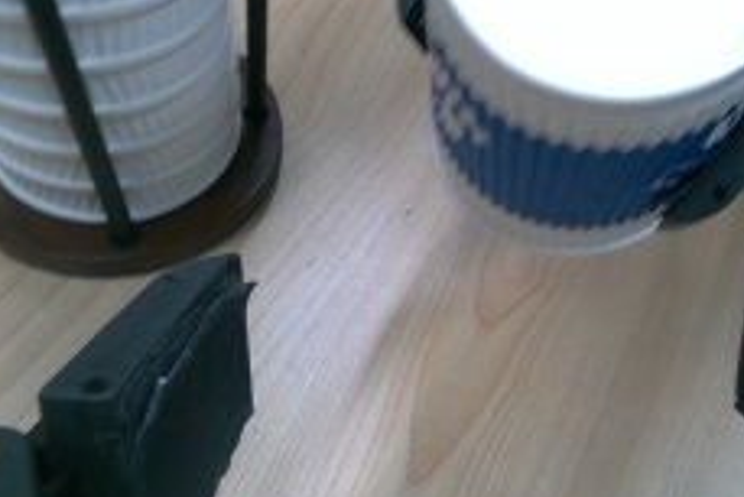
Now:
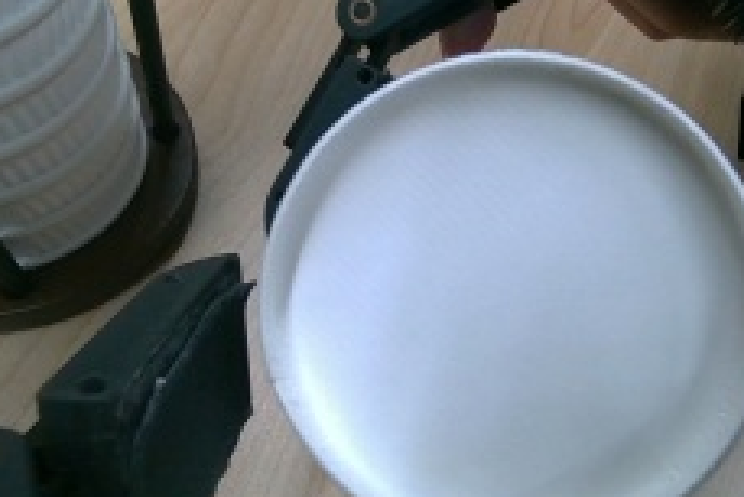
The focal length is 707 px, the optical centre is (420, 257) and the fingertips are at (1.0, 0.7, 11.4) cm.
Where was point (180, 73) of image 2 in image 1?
[266, 67]
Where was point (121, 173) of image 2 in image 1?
[222, 142]
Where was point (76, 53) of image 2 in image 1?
[205, 27]
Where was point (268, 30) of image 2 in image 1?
[345, 34]
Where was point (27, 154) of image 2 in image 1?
[156, 109]
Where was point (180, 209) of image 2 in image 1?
[266, 182]
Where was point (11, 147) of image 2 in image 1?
[145, 101]
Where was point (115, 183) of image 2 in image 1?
[216, 150]
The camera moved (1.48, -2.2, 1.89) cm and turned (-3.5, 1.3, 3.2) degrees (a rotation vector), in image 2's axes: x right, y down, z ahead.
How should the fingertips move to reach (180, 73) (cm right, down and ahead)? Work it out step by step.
Match in image 1: (266, 67)
Lens distortion: small
Corrected for the turn = (266, 67) rotated by (3.5, -1.3, -3.2) degrees = (234, 28)
Disparity in x = 234 - 180 = 54 px
Pixels from centre = 234 - 420 = -186 px
Depth = (focal length × move right - pixels from centre × move ahead) / disparity = (707 × 1.48 - (-186) × 1.89) / 54 = (1046.36 - (-351.54)) / 54 = 1397.9 / 54 = 25.9 cm
Right of the camera = (x - centre x) × depth / focal length = (180 - 420) × 25.9 / 707 = -8.8 cm
Down from the camera = (y - centre y) × depth / focal length = (73 - 257) × 25.9 / 707 = -6.7 cm
From the fingertips = (right, down, depth) - fingertips = (-8.8, -6.7, 25.9) - (1.0, 0.7, 11.4) = (-9.8, -7.4, 14.5) cm
Between the fingers? no
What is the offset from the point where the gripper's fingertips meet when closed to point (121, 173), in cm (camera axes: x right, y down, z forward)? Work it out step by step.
Match in image 1: (222, 142)
Lens distortion: small
Corrected for the turn = (222, 142) rotated by (3.5, -1.3, -3.2) degrees = (195, 108)
Disparity in x = 195 - 121 = 74 px
Pixels from centre = 195 - 420 = -225 px
Depth = (focal length × move right - pixels from centre × move ahead) / disparity = (707 × 1.48 - (-225) × 1.89) / 74 = (1046.36 - (-425.25)) / 74 = 1471.61 / 74 = 19.9 cm
Right of the camera = (x - centre x) × depth / focal length = (121 - 420) × 19.9 / 707 = -8.4 cm
Down from the camera = (y - centre y) × depth / focal length = (173 - 257) × 19.9 / 707 = -2.4 cm
From the fingertips = (right, down, depth) - fingertips = (-8.4, -2.4, 19.9) - (1.0, 0.7, 11.4) = (-9.4, -3.1, 8.5) cm
Between the fingers? no
